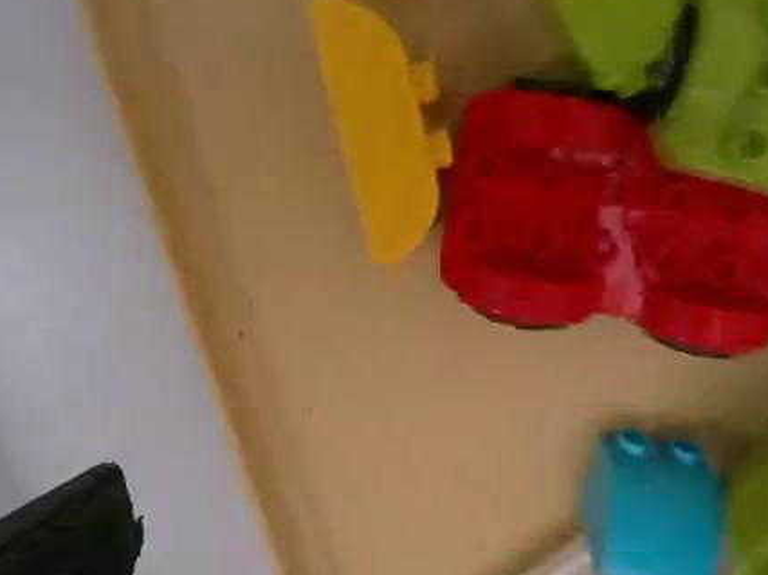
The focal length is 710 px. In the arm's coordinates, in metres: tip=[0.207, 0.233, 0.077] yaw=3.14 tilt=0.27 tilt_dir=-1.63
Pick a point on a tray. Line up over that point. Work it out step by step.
Tray: at (415, 433)
Going straight down, the gripper lands at: (470, 315)
Error right in the image ≈ -0.017 m
Error up in the image ≈ -0.046 m
Image right, in the arm's axes = (cos(yaw), sin(yaw)) = (cos(3.14), sin(3.14)) = (-1.000, 0.002)
Image up, in the arm's axes = (-sin(yaw), cos(yaw)) = (-0.002, -1.000)
Move = error right × image right + error up × image up = -0.017 × (-1.000, 0.002) + (-0.046) × (-0.002, -1.000) = (0.017, 0.046) m
Target = tip + move = (0.207, 0.233) + (0.017, 0.046) = (0.224, 0.279) m
Length of the move = √(0.017² + 0.046²) = 0.049 m
Lined up to begin with (within 0.02 m)? 0.049 ≥ 0.02, so no
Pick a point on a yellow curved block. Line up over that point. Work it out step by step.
Yellow curved block: at (379, 91)
Going straight down, the gripper lands at: (470, 315)
Error right in the image ≈ -0.020 m
Error up in the image ≈ 0.056 m
Image right, in the arm's axes = (cos(yaw), sin(yaw)) = (cos(3.14), sin(3.14)) = (-1.000, 0.002)
Image up, in the arm's axes = (-sin(yaw), cos(yaw)) = (-0.002, -1.000)
Move = error right × image right + error up × image up = -0.020 × (-1.000, 0.002) + 0.056 × (-0.002, -1.000) = (0.020, -0.056) m
Target = tip + move = (0.207, 0.233) + (0.020, -0.056) = (0.227, 0.177) m
Length of the move = √(0.020² + (-0.056)²) = 0.059 m
Lined up to begin with (within 0.02 m)? 0.059 ≥ 0.02, so no
